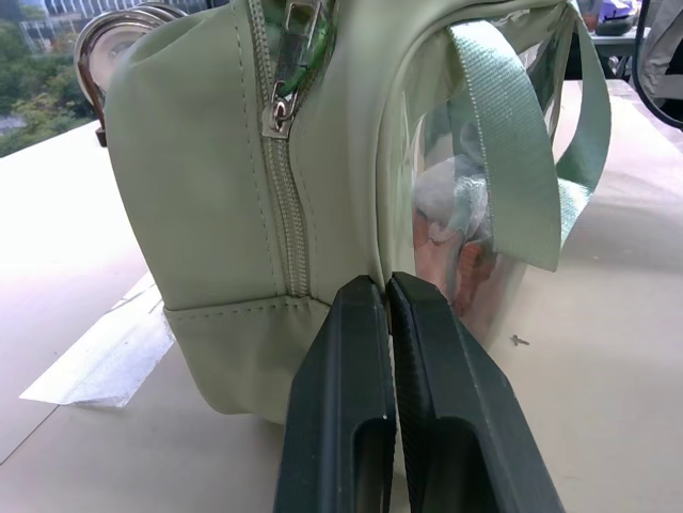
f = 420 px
What's farther from the viewpoint: the pouch at (204, 203) or point (247, 426)?
=> point (247, 426)
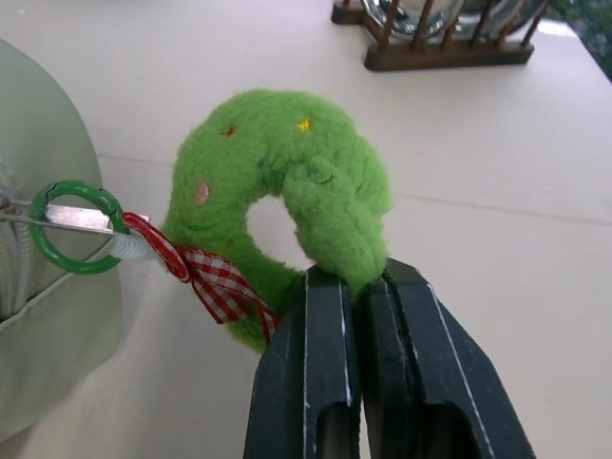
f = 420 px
What's farther from the viewpoint: the green plush keychain at (285, 177) or point (420, 31)?
=> point (420, 31)
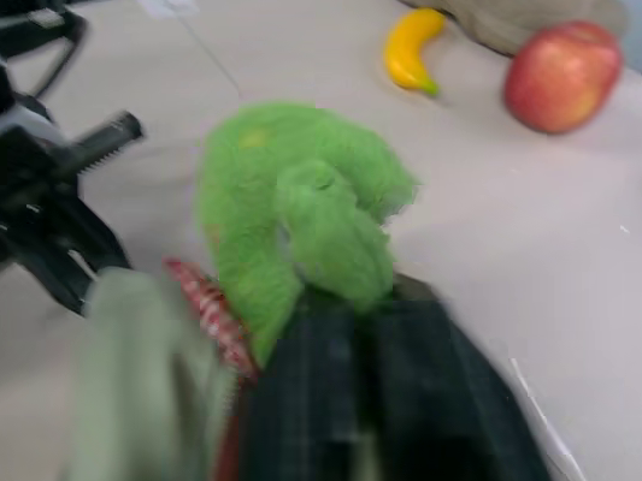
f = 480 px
What's farther from the viewpoint: the keychain at (290, 208) or point (433, 57)?
=> point (433, 57)
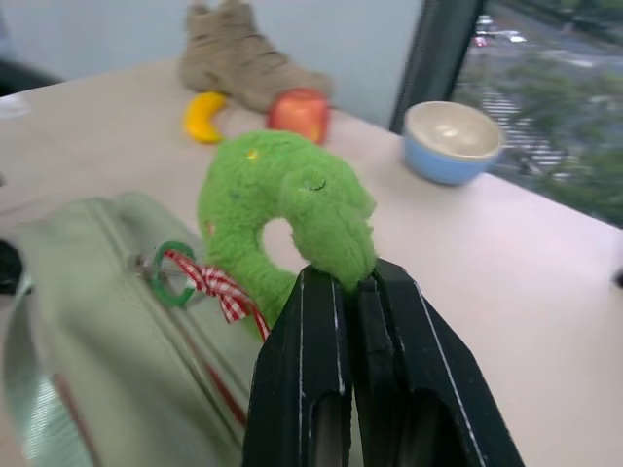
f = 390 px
What's farther from the viewpoint: point (421, 320) or point (332, 190)?
=> point (332, 190)
